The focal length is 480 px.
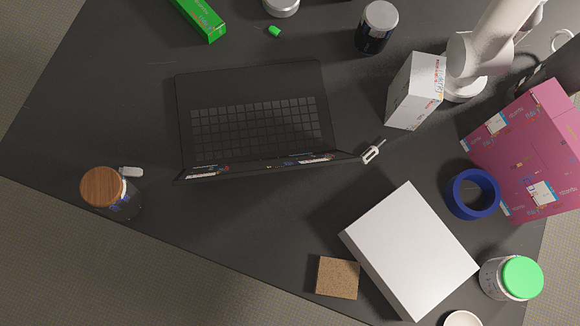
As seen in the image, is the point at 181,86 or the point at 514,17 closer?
the point at 514,17

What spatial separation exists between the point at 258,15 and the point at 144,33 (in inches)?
10.04

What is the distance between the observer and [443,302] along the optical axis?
3.110ft

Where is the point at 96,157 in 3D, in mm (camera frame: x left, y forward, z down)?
(392, 972, -11)

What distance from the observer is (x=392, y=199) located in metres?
0.917

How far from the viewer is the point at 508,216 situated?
998mm

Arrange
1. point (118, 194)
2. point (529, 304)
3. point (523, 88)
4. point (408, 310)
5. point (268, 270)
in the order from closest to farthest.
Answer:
point (118, 194)
point (408, 310)
point (268, 270)
point (523, 88)
point (529, 304)

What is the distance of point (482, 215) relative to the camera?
3.123ft

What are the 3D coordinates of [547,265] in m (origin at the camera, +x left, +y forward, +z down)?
(-1.005, 1.876, 0.401)

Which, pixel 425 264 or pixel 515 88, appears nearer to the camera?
pixel 425 264

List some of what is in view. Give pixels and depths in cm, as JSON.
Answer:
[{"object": "plug", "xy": [131, 171], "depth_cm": 96.0}, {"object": "box", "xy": [415, 90], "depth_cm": 88.1}, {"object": "screwdriver", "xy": [370, 152], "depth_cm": 99.5}, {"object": "jar", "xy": [110, 193], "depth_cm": 80.3}]

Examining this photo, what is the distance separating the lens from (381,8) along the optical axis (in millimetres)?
990

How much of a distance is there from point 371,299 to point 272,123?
1.335 ft

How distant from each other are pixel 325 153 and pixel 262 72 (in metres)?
0.242

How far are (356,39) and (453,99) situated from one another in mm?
251

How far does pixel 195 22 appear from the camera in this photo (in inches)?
40.67

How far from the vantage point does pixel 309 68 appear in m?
1.048

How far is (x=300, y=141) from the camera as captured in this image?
1.001 m
